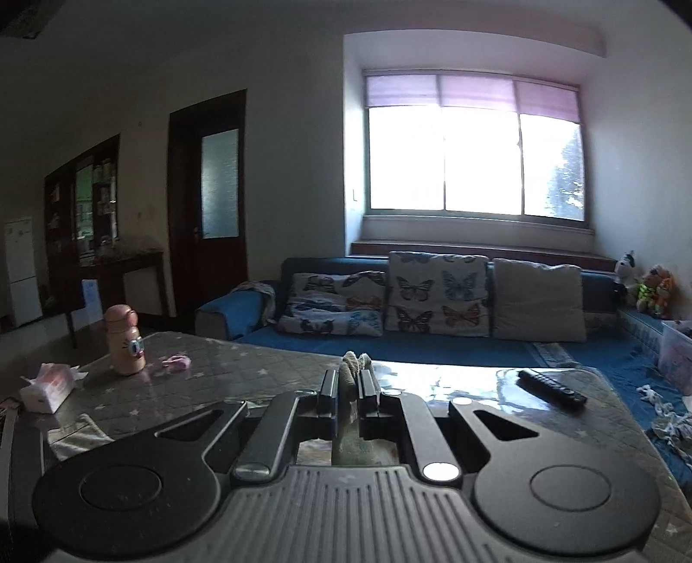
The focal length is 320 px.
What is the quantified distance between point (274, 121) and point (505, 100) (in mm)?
1973

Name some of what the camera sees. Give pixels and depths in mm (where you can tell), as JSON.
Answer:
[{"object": "black remote", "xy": [552, 386], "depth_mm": 502}, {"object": "pink bottle", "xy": [124, 341], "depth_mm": 578}, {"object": "tissue pack", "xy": [45, 386]}]

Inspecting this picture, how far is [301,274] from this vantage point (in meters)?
2.074

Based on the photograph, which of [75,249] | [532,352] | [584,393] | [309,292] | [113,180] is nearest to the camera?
[584,393]

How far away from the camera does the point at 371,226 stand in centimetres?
266.6

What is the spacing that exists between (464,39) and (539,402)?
2521 mm

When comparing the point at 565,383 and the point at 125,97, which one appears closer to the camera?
the point at 565,383

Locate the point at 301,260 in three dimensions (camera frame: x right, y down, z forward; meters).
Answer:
(-0.296, -0.262, 2.145)

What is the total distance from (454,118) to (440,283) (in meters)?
1.647

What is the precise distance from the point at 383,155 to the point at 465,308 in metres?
1.644

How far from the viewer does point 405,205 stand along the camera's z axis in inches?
106.66

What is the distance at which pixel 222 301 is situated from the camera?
1693 millimetres

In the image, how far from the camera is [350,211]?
2255 mm

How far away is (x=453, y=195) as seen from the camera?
8.454ft

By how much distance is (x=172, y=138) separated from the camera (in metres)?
2.357

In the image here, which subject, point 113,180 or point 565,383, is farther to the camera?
point 113,180

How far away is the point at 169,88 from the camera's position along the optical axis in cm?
222.8

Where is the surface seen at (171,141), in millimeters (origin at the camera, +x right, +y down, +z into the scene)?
(-1578, -1427, 2342)
